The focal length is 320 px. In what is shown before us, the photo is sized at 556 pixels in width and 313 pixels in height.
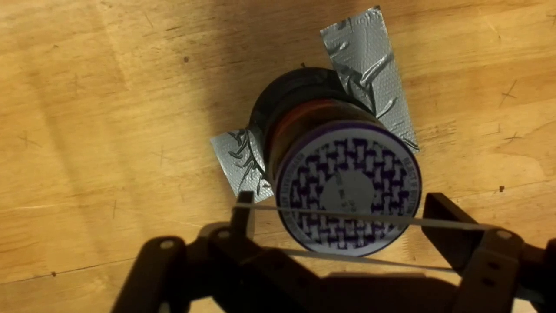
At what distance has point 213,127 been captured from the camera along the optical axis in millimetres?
267

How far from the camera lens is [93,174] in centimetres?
27.7

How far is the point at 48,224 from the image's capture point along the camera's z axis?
291 mm

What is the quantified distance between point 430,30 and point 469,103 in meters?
0.070

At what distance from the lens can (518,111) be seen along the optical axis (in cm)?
26.7

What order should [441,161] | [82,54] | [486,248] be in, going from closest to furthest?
[486,248] < [82,54] < [441,161]

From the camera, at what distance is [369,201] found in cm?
14.6

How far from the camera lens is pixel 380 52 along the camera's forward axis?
0.823 ft

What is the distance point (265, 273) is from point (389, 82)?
0.215m

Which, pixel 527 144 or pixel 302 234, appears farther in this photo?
pixel 527 144

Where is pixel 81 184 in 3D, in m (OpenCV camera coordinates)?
(-0.173, 0.023, 0.280)

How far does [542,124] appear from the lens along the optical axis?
270mm

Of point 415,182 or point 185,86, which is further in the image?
point 185,86

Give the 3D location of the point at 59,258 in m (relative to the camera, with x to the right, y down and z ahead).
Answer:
(-0.207, 0.094, 0.301)

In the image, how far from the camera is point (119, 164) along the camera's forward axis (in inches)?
10.83

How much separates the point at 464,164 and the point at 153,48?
278mm

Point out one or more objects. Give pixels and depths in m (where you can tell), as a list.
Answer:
- band (347, 215)
- purple-and-white lid (347, 187): 0.145 m
- tabletop (109, 96): 0.258 m

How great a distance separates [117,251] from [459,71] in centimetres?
33.9
